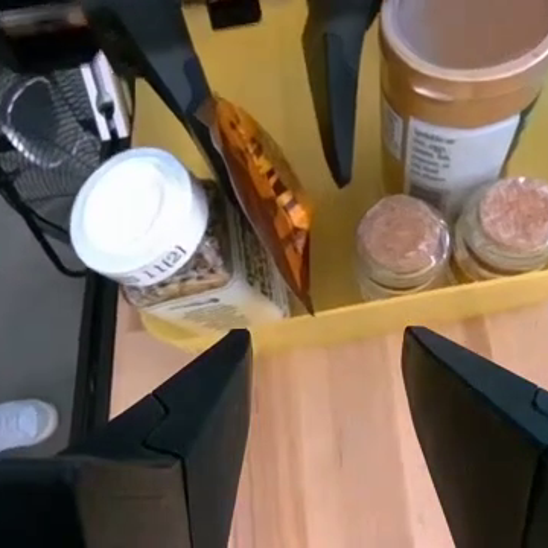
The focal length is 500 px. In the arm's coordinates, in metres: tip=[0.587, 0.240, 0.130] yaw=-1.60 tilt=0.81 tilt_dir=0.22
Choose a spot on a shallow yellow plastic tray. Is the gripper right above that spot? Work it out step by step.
Shallow yellow plastic tray: at (251, 55)
Where the gripper would land: (384, 426)
Error right in the picture ≈ -0.067 m
Error up in the picture ≈ 0.228 m
Picture right, in the arm's axes = (cos(yaw), sin(yaw)) = (cos(-1.60), sin(-1.60)) = (-0.029, -1.000)
Picture up, in the arm's axes = (-sin(yaw), cos(yaw)) = (1.000, -0.029)
Move = error right * picture right + error up * picture up = -0.067 * (-0.029, -1.000) + 0.228 * (1.000, -0.029) = (0.230, 0.060) m
Goal = tip + move = (0.587, 0.240) + (0.230, 0.060) = (0.817, 0.300) m
Distance to move = sqrt(0.230^2 + 0.060^2) = 0.238 m
Lined up (within 0.02 m)? 0.238 >= 0.02, so no
